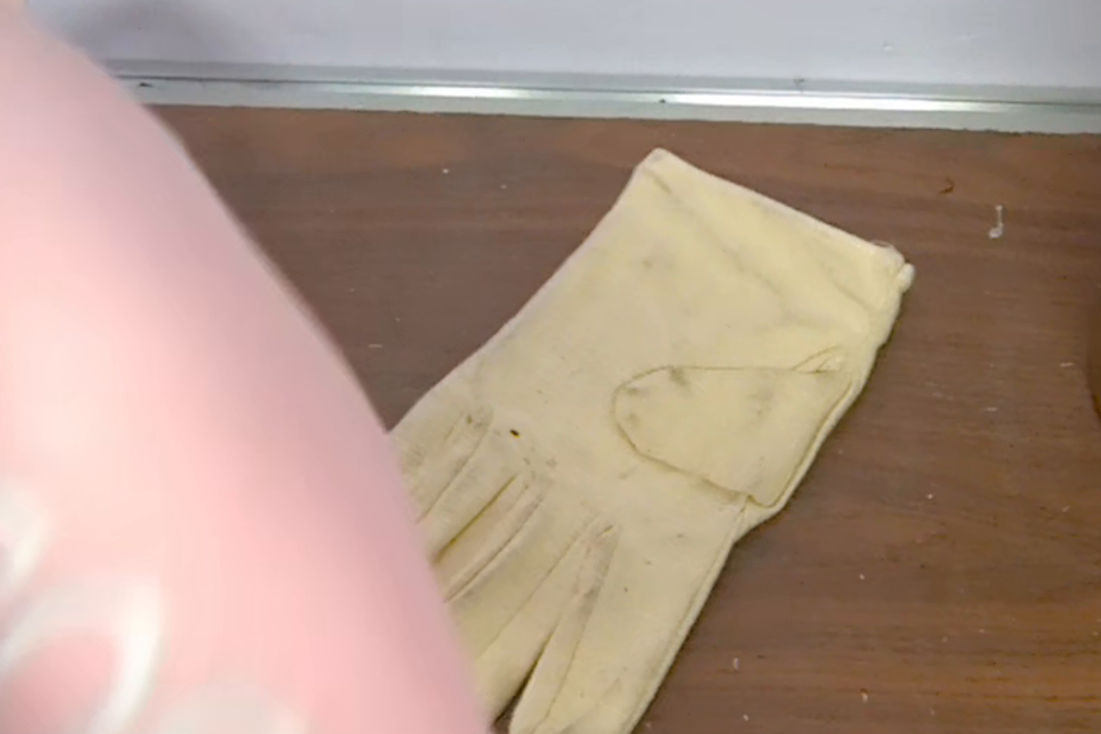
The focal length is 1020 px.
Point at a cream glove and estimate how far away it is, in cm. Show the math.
Position in the image: (631, 423)
Edges: (473, 356), (740, 535)
Size in the image = √((740 - 473)² + (535 - 356)²) = 321 px
True size ≈ 12.4 cm
Distance from the camera = focal length · true size / size in the image = 1020 · 12.4 / 321 = 39.4 cm
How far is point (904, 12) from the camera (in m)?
0.451
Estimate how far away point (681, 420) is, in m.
0.379
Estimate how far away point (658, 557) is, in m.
0.350
